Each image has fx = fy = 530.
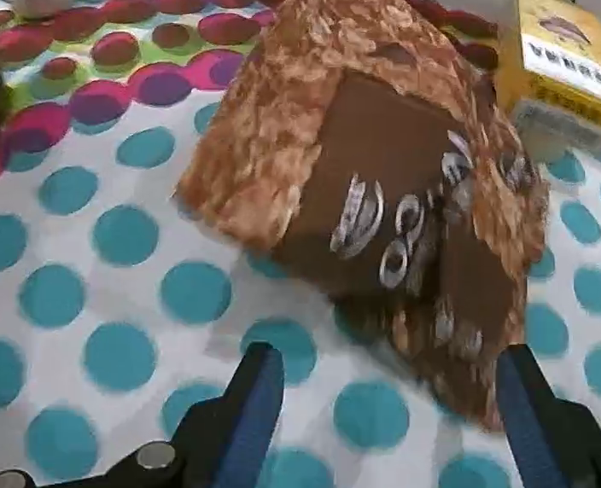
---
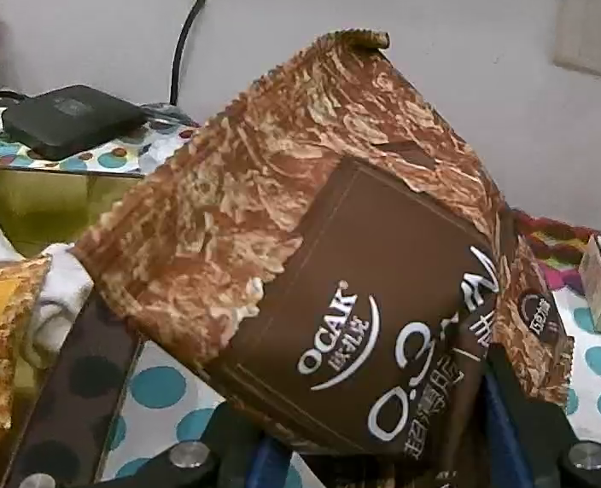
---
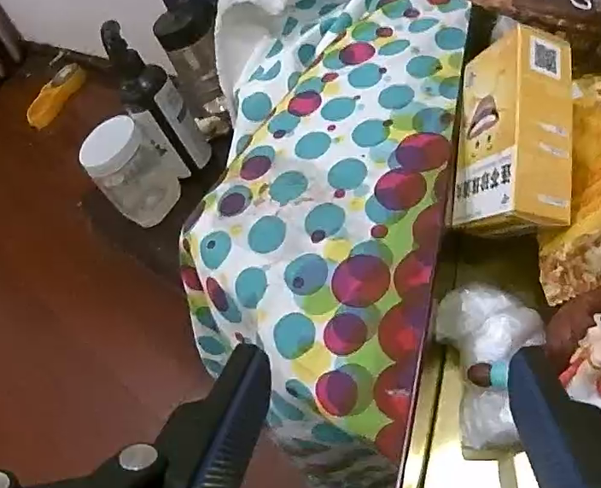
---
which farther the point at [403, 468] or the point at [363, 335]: point at [363, 335]
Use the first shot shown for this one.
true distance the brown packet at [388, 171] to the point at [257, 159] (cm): 3.3
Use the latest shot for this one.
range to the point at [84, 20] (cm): 151.0
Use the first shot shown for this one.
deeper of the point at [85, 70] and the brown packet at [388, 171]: point at [85, 70]
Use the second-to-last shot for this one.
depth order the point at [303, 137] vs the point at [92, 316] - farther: point at [92, 316]
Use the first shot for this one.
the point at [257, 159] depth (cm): 11.2
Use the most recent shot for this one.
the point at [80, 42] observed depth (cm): 168.6
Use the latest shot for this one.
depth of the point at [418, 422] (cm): 16.8
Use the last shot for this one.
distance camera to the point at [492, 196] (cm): 19.6
